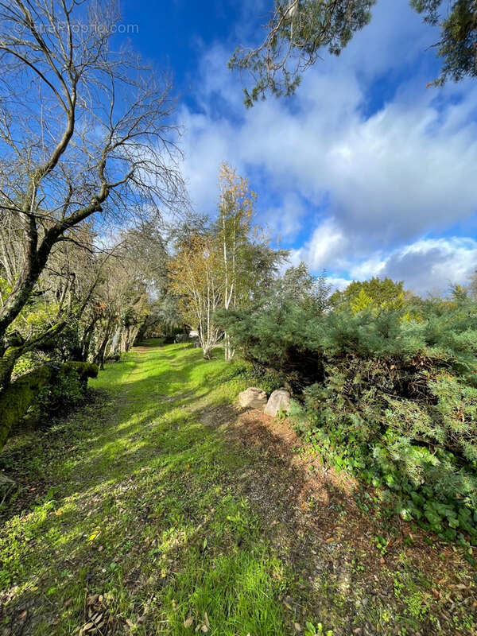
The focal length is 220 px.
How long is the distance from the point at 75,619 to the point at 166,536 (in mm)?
811

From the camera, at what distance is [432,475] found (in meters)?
2.12

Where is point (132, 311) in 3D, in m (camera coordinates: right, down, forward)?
(-8.00, -0.51, 16.47)

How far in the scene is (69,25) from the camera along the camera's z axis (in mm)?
2990

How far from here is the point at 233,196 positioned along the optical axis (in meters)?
10.5

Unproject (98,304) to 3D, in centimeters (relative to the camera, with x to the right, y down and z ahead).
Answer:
(-627, -62, 976)

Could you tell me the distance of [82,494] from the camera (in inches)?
115

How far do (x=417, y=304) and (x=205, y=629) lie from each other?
4.63 metres

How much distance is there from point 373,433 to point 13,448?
5.61 m

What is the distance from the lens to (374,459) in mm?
2748

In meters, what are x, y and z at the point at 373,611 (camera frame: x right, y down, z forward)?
(1.04, 2.26, 1.68)

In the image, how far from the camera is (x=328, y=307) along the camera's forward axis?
5.13 meters

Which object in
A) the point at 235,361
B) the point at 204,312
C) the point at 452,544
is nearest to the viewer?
the point at 452,544

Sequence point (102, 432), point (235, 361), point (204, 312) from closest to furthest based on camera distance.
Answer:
1. point (102, 432)
2. point (235, 361)
3. point (204, 312)

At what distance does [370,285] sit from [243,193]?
14.3m

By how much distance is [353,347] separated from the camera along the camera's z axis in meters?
3.02

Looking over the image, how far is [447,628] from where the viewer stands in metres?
1.56

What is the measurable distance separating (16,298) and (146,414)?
3672mm

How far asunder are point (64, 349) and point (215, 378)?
15.8 feet

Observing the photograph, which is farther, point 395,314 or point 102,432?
point 102,432

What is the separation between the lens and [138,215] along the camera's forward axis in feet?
15.0

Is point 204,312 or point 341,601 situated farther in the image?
point 204,312

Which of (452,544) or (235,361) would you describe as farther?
(235,361)
